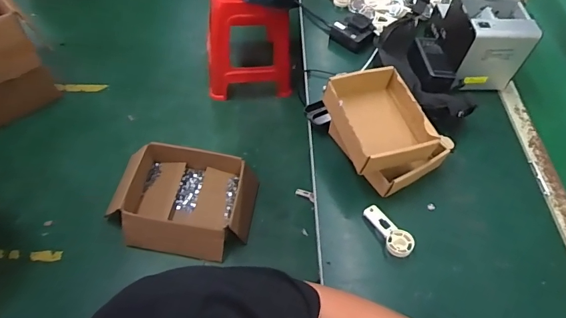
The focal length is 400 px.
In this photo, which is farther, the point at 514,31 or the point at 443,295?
the point at 514,31

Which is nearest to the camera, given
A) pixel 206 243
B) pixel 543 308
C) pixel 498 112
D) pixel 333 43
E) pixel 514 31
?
pixel 543 308

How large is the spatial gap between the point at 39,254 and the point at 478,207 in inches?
50.18

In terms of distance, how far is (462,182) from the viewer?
69.6 cm

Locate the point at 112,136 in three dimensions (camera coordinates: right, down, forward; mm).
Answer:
(-631, -83, 1463)

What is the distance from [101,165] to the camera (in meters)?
1.375

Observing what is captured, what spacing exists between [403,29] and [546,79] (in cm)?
35.8

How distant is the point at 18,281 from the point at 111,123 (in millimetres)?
617

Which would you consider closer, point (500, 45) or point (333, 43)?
point (500, 45)

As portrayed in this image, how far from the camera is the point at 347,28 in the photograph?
86.9 cm

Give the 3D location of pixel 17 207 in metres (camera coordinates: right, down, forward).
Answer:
(-0.861, 0.157, 1.279)

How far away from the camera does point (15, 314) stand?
3.789 feet

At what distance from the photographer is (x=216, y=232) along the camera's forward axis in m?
1.267

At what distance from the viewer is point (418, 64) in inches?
33.28

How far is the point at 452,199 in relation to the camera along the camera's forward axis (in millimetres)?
677

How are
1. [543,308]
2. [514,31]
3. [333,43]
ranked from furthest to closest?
[333,43] > [514,31] > [543,308]

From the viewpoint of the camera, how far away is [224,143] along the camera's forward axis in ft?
5.238

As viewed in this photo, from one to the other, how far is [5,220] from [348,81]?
122.6 centimetres

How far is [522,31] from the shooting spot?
0.710 meters

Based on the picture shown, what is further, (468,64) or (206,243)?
(206,243)

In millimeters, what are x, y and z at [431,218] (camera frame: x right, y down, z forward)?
(245, 98, 653)

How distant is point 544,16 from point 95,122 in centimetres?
147.7

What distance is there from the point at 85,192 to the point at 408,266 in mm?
1143
